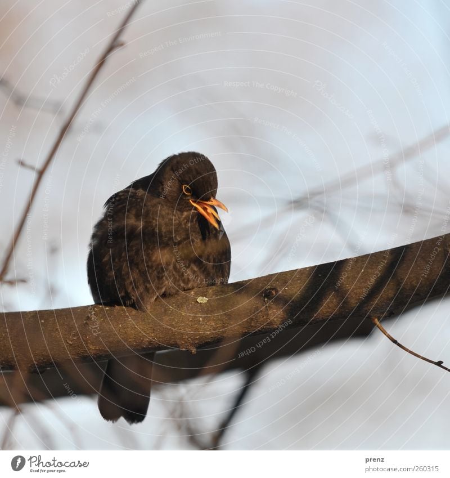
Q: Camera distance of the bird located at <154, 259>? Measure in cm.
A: Its depth is about 53.4 cm.
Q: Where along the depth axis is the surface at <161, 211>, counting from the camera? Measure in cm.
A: Somewhere near 54.8 cm.
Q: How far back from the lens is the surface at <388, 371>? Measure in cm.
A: Somewhere near 49.7 cm.
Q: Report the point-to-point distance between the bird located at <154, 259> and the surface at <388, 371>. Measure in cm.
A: Roughly 18.4 cm.
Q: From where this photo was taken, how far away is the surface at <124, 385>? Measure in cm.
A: The surface at <124, 385> sits about 55.7 cm away.
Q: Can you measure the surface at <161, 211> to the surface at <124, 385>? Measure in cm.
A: roughly 13.6 cm
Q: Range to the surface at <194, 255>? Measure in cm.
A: About 55.0 cm.
